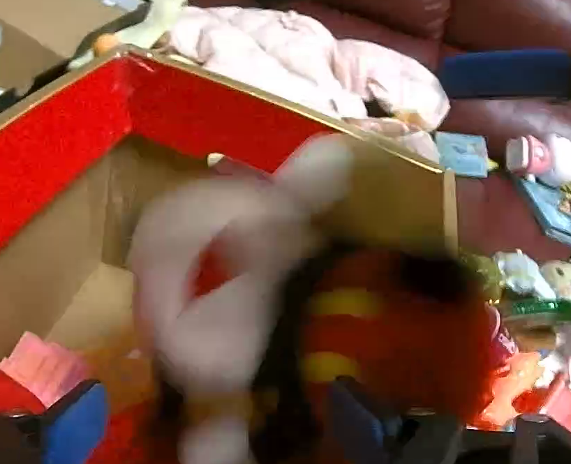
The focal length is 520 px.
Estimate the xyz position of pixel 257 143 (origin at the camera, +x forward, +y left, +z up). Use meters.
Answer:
(0.382, 0.020, 0.066)

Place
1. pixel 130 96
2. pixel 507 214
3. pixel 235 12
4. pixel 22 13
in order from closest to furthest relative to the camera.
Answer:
pixel 130 96
pixel 22 13
pixel 507 214
pixel 235 12

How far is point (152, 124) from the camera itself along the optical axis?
395 mm

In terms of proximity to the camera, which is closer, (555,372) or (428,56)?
(555,372)

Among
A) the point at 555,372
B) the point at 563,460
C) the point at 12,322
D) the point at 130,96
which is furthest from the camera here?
the point at 555,372

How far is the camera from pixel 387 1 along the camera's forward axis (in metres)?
1.06

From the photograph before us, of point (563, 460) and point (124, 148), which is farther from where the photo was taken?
point (124, 148)

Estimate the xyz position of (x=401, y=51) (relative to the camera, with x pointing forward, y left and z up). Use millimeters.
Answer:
(1070, -258, 390)

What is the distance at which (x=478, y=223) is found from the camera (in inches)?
33.62

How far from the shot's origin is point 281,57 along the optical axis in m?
0.94

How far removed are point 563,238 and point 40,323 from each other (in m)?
0.81

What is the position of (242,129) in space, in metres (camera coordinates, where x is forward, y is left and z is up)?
(0.378, 0.031, 0.076)

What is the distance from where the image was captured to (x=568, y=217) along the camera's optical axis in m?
0.87

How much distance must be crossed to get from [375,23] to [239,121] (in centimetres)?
84.5

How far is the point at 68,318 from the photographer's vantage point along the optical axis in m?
0.43

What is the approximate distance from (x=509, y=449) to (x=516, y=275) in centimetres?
52.3

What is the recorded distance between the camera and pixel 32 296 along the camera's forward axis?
36.1cm

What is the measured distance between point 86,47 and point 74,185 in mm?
445

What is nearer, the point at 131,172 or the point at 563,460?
the point at 563,460

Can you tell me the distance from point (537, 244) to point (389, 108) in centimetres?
40.1

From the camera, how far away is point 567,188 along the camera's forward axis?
0.97 meters

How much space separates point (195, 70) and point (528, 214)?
0.73 meters

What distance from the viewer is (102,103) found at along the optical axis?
14.16 inches
